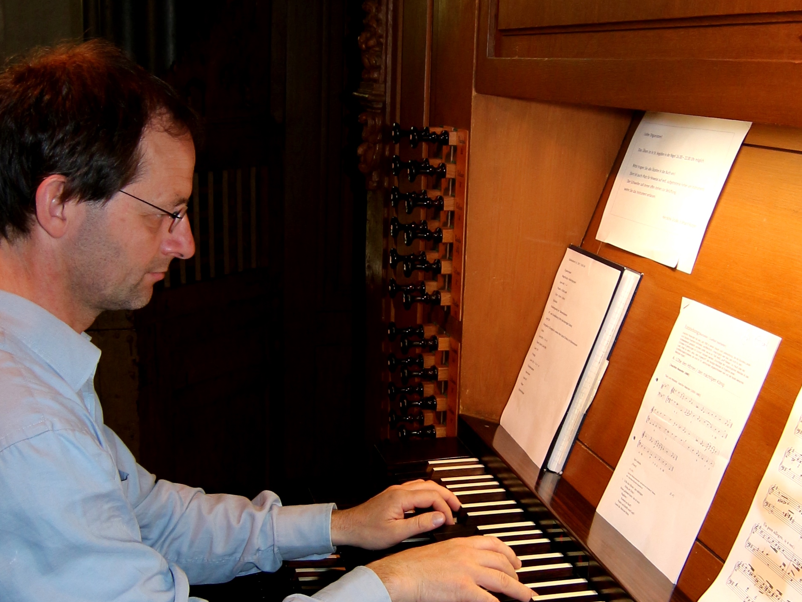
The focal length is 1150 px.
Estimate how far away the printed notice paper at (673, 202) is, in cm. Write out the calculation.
Endpoints: (700, 116), (642, 256)
Actual size ≈ 27.4 cm
Apparent size = √((700 − 642)² + (256 − 116)²) = 152 px
Distance = focal length × actual size / apparent size = 1150 × 27.4 / 152 = 207.3 cm
